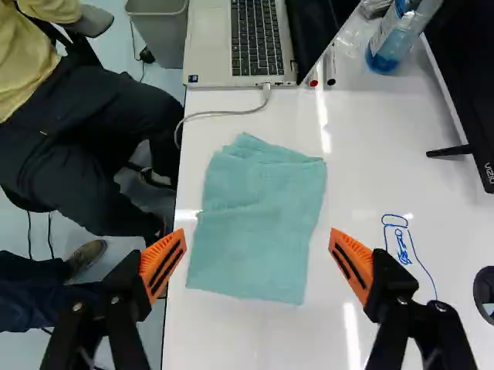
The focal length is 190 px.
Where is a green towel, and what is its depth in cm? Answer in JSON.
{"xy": [258, 220], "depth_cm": 26.3}
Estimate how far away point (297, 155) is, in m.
0.317
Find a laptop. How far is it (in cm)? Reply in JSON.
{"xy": [242, 43], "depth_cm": 38.1}
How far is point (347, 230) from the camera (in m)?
0.293
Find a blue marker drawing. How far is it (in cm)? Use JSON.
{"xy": [401, 242], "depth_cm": 29.0}
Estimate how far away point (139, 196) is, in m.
1.080
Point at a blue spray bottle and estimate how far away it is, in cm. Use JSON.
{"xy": [393, 38], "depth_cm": 32.6}
